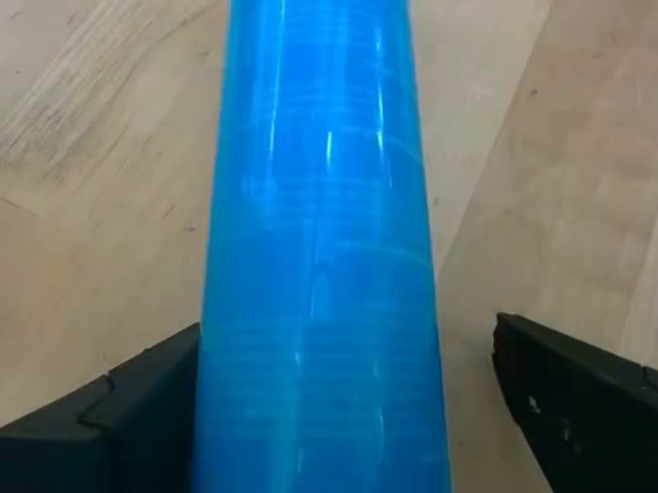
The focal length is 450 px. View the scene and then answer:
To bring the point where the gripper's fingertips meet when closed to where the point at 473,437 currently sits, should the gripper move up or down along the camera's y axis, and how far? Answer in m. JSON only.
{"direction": "down", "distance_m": 0.025}

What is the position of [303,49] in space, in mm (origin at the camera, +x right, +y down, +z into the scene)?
(-5, -40, 90)

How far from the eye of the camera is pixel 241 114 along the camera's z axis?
0.09 m

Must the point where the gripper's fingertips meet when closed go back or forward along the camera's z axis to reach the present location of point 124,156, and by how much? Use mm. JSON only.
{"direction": "forward", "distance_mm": 21}

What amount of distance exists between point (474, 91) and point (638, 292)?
0.07 m

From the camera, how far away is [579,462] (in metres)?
0.08

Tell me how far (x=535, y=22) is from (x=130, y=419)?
6.35 inches

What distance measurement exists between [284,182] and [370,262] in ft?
0.07

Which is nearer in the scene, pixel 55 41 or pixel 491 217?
pixel 491 217

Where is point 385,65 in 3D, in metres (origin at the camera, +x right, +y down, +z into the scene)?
(0.012, -0.038, 0.094)

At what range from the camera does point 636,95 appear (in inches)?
5.43

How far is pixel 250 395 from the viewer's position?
7.1 cm

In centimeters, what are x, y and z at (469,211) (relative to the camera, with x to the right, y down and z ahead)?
(3.9, -1.0, 12.5)

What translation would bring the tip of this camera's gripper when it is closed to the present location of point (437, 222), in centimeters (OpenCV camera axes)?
(2.4, -2.7, 1.4)

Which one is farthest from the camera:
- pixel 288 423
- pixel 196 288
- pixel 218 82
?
pixel 218 82

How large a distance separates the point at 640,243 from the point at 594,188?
0.062 feet

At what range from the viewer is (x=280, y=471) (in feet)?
0.22

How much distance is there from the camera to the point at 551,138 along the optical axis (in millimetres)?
133

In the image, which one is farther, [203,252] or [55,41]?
[55,41]

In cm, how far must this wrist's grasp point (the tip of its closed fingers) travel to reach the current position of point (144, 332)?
5.4

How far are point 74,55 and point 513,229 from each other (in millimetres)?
148

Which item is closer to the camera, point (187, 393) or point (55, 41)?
point (187, 393)

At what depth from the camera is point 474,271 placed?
4.70 inches

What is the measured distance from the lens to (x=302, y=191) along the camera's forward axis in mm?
79

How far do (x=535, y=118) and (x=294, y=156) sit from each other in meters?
0.09

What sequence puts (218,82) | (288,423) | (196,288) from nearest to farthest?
(288,423) < (196,288) < (218,82)

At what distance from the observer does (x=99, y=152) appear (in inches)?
5.15
